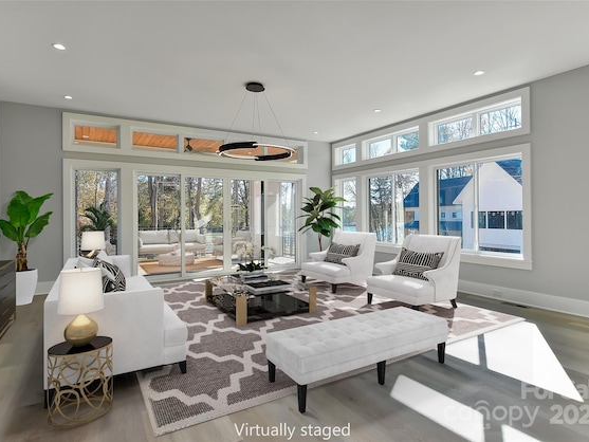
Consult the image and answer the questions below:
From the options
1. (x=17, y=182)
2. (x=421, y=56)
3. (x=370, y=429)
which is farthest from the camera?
(x=17, y=182)

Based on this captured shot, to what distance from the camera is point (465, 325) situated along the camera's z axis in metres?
3.98

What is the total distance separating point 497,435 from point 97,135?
714cm

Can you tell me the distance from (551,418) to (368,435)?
48.2 inches

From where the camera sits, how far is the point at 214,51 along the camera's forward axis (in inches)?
151

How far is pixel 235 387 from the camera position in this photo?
2.57 m

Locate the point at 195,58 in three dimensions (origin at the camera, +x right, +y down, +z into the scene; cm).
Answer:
(-118, -192, 403)

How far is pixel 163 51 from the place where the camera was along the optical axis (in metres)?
3.84

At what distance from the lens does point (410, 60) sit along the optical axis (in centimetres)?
417

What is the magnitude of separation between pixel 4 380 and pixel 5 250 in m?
3.72

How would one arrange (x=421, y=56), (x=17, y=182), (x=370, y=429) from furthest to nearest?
(x=17, y=182) → (x=421, y=56) → (x=370, y=429)

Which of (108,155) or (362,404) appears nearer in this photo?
(362,404)

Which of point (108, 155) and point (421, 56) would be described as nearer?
point (421, 56)

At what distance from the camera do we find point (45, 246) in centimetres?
581

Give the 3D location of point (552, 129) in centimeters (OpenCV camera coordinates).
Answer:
(352, -125, 468)

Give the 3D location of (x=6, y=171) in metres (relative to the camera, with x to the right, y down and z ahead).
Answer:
(-4.69, -0.80, 5.52)

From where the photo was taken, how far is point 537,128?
15.9ft

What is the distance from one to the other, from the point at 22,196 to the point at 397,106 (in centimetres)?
613

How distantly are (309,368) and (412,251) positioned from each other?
339 centimetres

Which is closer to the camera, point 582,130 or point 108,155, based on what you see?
point 582,130

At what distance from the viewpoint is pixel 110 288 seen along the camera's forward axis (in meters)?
2.75

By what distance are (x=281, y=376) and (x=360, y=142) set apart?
6.26 meters

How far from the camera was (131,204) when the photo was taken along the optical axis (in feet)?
21.2
